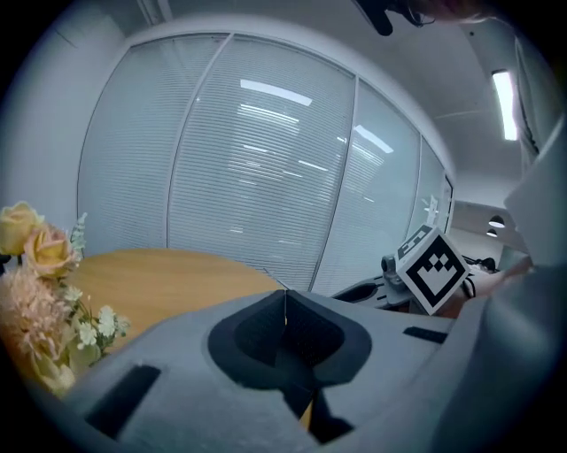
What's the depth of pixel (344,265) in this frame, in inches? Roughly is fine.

41 inches

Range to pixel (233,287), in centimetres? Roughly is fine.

46 centimetres

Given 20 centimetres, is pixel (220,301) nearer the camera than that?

no

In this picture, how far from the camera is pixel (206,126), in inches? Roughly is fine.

24 inches

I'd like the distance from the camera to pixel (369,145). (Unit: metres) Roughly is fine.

0.87 metres

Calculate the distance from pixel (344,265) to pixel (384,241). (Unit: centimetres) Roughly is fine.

51 centimetres

